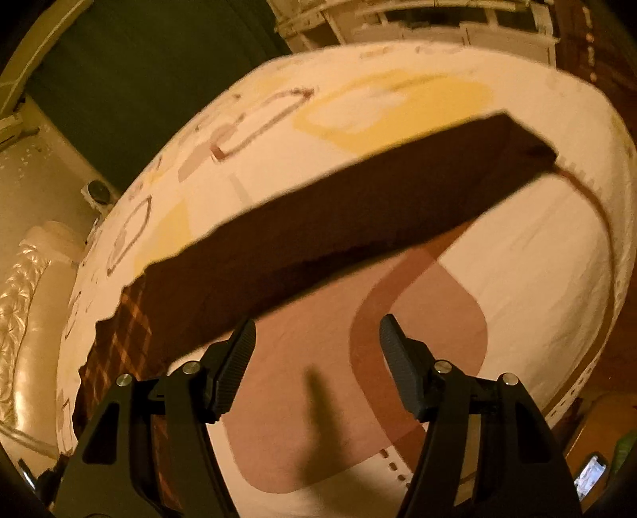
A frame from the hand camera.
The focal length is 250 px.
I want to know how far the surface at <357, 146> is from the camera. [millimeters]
Looks like 231 millimeters.
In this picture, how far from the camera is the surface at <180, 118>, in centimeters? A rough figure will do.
201 centimeters from the camera.
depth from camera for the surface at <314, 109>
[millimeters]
329 millimeters.
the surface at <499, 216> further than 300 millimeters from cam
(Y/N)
N
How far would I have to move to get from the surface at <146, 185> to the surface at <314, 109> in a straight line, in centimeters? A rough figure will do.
I get 77 centimeters.
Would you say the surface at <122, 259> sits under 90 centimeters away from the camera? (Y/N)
Y
